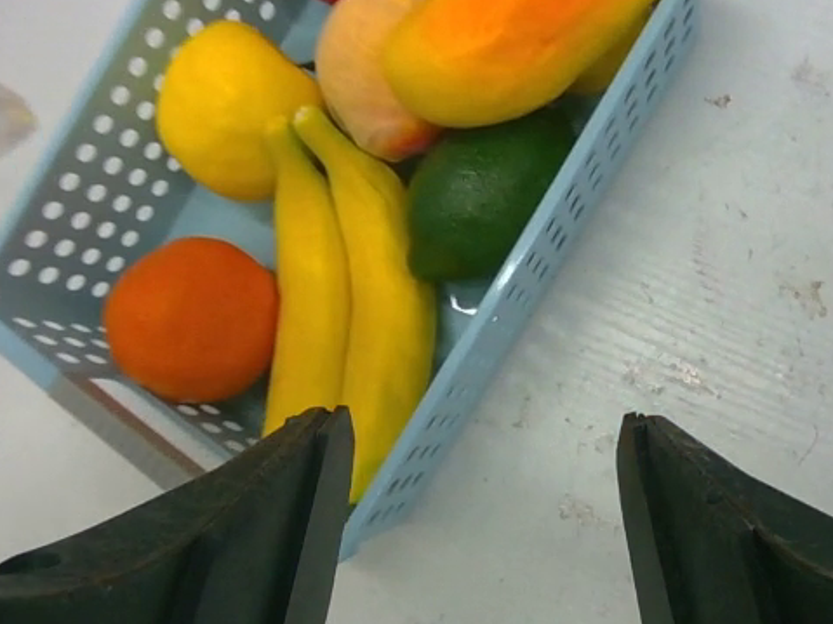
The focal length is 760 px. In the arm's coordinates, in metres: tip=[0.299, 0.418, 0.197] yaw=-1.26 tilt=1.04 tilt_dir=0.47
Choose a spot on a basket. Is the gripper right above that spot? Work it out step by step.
Basket: at (110, 204)
Where the gripper would land: (603, 437)
Offset right in the picture ≈ -0.227 m
Offset up in the picture ≈ 0.110 m
Picture right, in the arm's axes = (cos(yaw), sin(yaw)) = (cos(-1.26), sin(-1.26)) = (0.306, -0.952)
Picture up, in the arm's axes = (-sin(yaw), cos(yaw)) = (0.952, 0.306)
Move = offset right × picture right + offset up × picture up = -0.227 × (0.306, -0.952) + 0.110 × (0.952, 0.306) = (0.035, 0.250) m
New position = tip + move = (0.299, 0.418) + (0.035, 0.250) = (0.334, 0.668) m
Distance to move = √(0.035² + 0.250²) = 0.252 m
Lined up (within 0.02 m)? 0.252 ≥ 0.02, so no
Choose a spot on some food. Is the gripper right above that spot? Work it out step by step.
Food: at (192, 299)
Where the gripper would land: (603, 437)
Offset right in the picture ≈ -0.161 m
Offset up in the picture ≈ 0.056 m
Picture right, in the arm's axes = (cos(yaw), sin(yaw)) = (cos(-1.26), sin(-1.26)) = (0.306, -0.952)
Picture up, in the arm's axes = (-sin(yaw), cos(yaw)) = (0.952, 0.306)
Move = offset right × picture right + offset up × picture up = -0.161 × (0.306, -0.952) + 0.056 × (0.952, 0.306) = (0.004, 0.170) m
New position = tip + move = (0.299, 0.418) + (0.004, 0.170) = (0.303, 0.588) m
Distance to move = √(0.004² + 0.170²) = 0.170 m
Lined up (within 0.02 m)? 0.170 ≥ 0.02, so no
